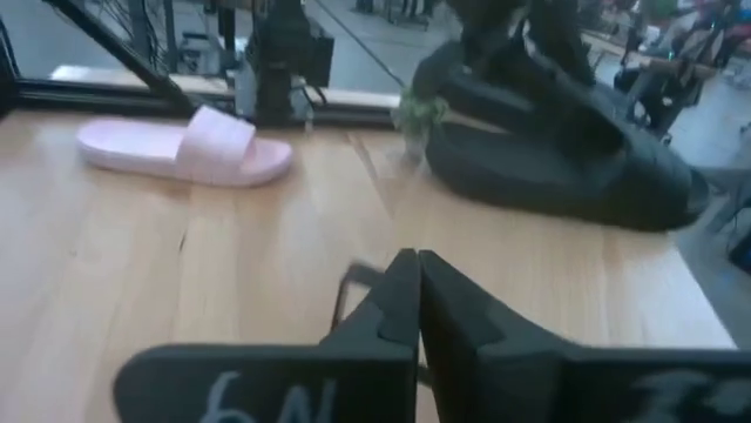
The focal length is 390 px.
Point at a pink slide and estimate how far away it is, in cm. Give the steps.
Position in the image: (212, 153)
Edge pixels: (84, 126), (290, 158)
Size in the image = √((290 - 84)² + (158 - 126)²) = 208 px
True size ≈ 25.0 cm
Distance = focal length × true size / size in the image = 390 × 25.0 / 208 = 46.9 cm
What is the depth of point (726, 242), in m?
2.500
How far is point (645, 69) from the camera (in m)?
2.671
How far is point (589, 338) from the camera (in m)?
0.187
